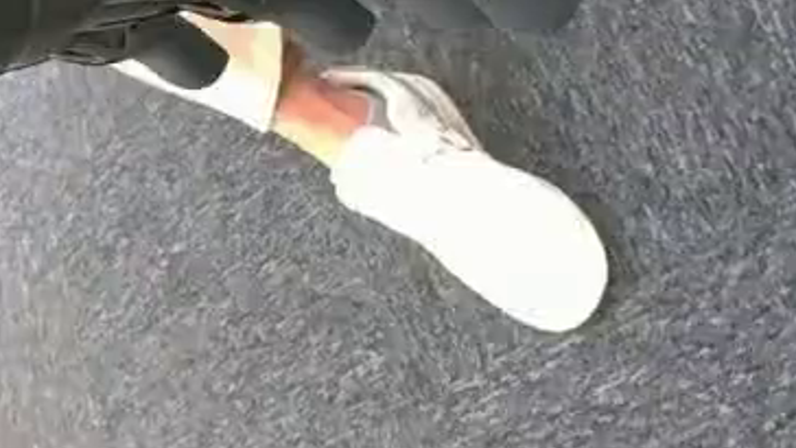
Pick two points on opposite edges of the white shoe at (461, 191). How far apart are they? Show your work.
Physical span ≈ 20.9 cm
Endpoints: (363, 126), (605, 288)
Span in the image = √((605 - 363)² + (288 - 126)²) = 291 px
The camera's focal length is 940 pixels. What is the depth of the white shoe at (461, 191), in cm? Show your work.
Depth = focal length × physical span / span in the image = 940 × 20.9 / 291 = 67.5 cm
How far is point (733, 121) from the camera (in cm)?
62.0
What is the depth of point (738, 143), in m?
0.618
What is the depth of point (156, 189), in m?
1.087
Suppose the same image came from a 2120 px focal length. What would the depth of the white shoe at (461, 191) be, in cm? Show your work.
Depth = focal length × physical span / span in the image = 2120 × 20.9 / 291 = 152.3 cm
